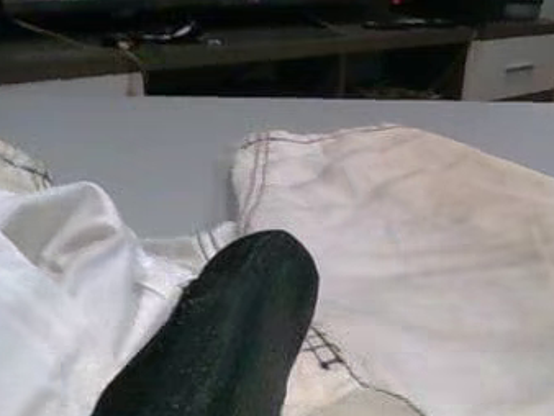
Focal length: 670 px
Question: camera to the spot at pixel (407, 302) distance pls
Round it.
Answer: 35 cm

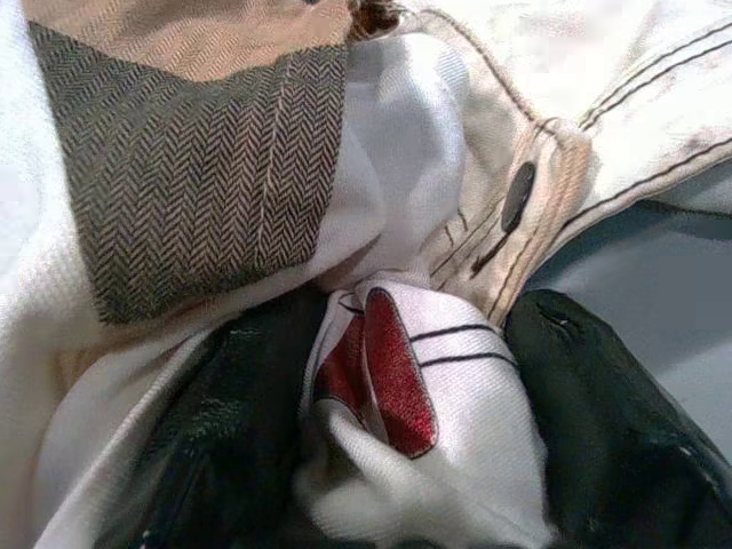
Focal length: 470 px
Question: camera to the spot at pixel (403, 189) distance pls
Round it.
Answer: 10 cm

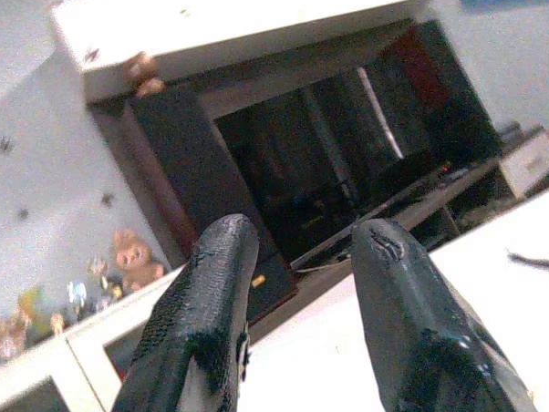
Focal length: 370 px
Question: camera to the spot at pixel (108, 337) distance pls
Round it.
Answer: 99 cm

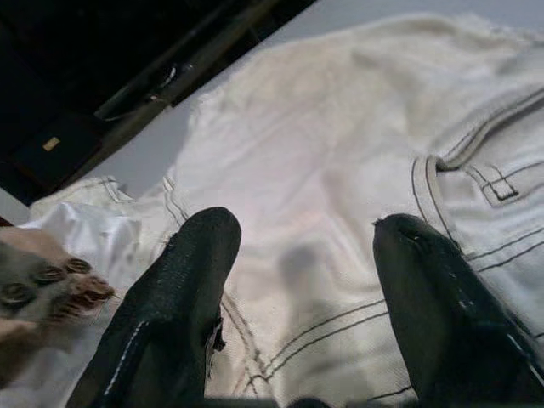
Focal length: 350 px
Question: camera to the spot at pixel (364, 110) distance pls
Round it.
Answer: 24 cm

